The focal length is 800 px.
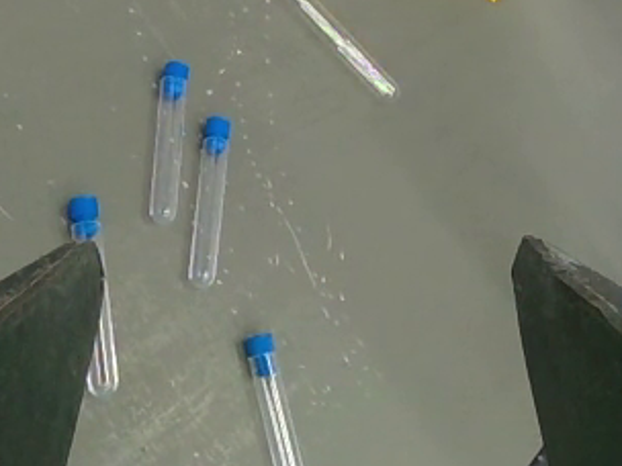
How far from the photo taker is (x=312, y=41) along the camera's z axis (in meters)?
0.464

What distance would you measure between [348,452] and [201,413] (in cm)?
8.0

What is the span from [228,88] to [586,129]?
0.284 m

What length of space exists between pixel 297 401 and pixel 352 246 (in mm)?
90

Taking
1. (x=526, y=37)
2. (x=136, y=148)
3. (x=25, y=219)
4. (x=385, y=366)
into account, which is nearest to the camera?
(x=25, y=219)

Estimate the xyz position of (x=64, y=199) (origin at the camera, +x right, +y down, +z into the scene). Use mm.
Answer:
(-113, -16, 364)

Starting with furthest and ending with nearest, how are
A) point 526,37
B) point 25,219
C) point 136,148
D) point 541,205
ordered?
point 526,37
point 541,205
point 136,148
point 25,219

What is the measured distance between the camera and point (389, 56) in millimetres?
493

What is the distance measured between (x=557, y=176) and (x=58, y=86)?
333 millimetres

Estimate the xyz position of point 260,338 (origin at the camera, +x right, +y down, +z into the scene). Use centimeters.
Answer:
(-2.4, 4.9, 38.7)

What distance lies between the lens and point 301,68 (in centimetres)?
45.5

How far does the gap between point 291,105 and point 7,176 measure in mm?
161

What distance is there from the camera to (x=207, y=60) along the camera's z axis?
424mm

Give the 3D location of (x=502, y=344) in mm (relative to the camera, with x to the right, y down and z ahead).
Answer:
(111, 64, 473)

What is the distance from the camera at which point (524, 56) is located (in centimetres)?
56.1

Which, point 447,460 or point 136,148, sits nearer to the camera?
point 136,148

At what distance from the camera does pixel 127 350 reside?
36.0 centimetres

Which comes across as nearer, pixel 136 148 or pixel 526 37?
pixel 136 148

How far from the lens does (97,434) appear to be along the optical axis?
344 millimetres

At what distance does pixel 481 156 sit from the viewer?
0.510 metres

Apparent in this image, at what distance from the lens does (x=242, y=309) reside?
0.395 metres

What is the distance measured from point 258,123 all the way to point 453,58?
0.537 ft

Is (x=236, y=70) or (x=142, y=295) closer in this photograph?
(x=142, y=295)
